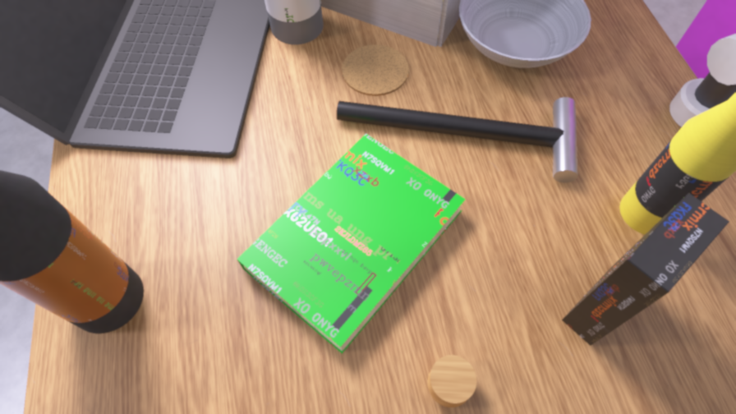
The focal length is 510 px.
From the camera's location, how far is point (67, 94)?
0.642m

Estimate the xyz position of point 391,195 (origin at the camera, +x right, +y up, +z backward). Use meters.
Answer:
(0.026, 0.013, -0.572)

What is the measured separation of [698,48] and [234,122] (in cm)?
137.8

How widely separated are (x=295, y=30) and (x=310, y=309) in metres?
0.399

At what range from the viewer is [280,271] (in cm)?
52.9

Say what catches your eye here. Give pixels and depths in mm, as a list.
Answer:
- bowl (525, 29): 730 mm
- laptop (133, 71): 688 mm
- coaster (375, 70): 696 mm
- cylinder (452, 381): 474 mm

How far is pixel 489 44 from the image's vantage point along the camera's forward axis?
0.716 metres

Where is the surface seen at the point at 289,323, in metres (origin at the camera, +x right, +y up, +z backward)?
(-0.081, -0.121, -0.531)

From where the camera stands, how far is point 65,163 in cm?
63.2

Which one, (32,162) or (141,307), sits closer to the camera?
(141,307)

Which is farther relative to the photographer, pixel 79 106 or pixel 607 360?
pixel 79 106

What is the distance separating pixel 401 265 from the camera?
1.741 ft

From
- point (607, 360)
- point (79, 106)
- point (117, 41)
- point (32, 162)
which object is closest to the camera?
point (607, 360)

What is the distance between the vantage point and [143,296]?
1.792 ft

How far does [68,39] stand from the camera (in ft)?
2.155

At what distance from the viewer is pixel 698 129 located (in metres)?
0.455

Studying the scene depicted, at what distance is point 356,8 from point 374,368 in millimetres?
500

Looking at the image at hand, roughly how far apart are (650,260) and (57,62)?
0.689m
